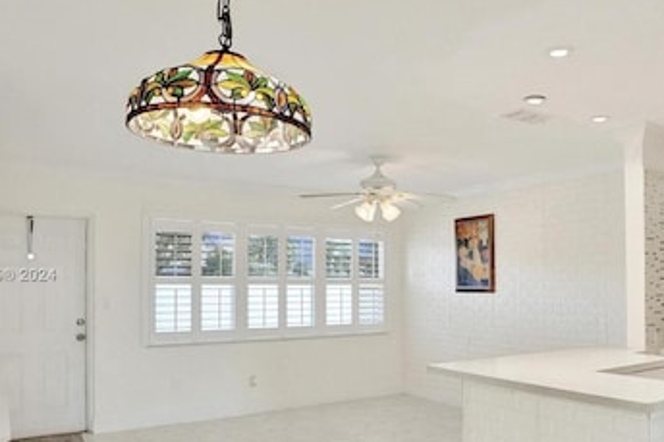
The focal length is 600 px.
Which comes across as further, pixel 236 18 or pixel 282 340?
pixel 282 340

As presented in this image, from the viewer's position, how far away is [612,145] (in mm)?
4314

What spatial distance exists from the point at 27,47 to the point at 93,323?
3288 millimetres

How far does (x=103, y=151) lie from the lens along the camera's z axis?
202 inches

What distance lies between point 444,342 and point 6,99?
4.71 metres

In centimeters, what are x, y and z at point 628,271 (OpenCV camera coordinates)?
(202, 34, 385)

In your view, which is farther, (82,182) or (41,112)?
(82,182)

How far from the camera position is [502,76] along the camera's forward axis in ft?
9.94

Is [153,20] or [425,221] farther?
[425,221]

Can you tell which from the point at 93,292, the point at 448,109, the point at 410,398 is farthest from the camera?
the point at 410,398

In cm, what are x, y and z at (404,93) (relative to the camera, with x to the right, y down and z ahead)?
(42, -70, 340)

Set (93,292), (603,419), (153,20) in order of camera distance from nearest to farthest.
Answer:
(603,419), (153,20), (93,292)

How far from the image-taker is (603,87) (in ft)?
10.2

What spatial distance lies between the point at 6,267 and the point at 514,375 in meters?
4.66

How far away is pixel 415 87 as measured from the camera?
10.8 ft

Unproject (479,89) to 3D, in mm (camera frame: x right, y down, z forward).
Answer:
(806, -702, 3241)

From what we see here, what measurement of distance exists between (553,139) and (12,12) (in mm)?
3264

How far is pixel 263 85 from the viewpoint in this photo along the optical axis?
57.2 inches

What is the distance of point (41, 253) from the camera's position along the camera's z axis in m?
5.77

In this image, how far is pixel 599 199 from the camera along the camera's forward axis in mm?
5042

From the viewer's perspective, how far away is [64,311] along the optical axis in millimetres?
5796

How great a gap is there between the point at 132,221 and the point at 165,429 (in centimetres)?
196

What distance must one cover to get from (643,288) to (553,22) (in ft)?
7.08
